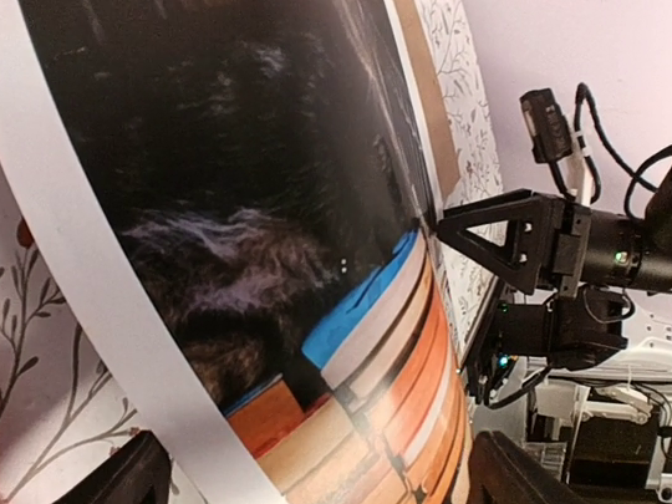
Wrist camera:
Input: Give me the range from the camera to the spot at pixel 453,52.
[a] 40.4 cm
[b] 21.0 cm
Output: [a]
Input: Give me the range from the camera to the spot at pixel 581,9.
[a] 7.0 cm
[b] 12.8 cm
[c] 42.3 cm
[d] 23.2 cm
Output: [c]
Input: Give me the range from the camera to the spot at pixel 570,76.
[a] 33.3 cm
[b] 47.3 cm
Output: [b]
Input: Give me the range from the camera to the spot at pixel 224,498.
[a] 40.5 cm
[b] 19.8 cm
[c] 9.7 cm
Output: [c]
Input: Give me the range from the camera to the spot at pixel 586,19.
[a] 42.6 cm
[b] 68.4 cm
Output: [a]
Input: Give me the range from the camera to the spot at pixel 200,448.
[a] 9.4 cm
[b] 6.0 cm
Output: [a]
